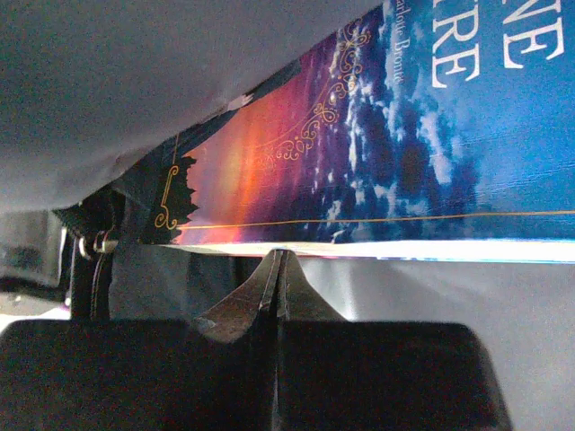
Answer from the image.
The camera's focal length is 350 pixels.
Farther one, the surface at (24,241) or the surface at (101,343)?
The surface at (24,241).
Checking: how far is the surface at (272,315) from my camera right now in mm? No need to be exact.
About 83 millimeters.
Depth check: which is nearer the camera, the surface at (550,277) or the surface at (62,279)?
The surface at (550,277).
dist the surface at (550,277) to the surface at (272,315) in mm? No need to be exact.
About 136 millimeters.
